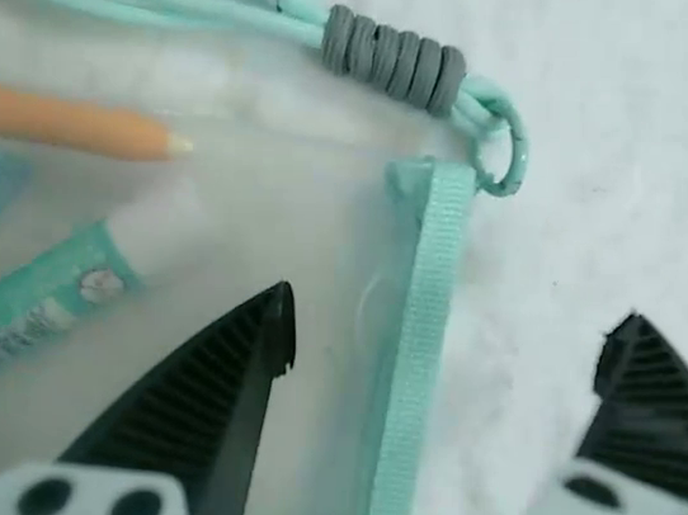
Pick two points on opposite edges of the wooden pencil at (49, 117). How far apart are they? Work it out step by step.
Physical size ≈ 1.2 cm
Endpoints: (44, 144), (53, 96)
Size in the image = √((53 − 44)² + (144 − 96)²) = 49 px
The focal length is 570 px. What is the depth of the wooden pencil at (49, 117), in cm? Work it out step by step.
Distance from the camera = focal length × physical size ÷ size in the image = 570 × 1.2 ÷ 49 = 14.0 cm
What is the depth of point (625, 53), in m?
0.152
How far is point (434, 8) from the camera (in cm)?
15.2
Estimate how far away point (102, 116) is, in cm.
13.9
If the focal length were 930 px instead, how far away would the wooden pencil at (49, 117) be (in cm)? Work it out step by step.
Distance from the camera = focal length × physical size ÷ size in the image = 930 × 1.2 ÷ 49 = 22.8 cm
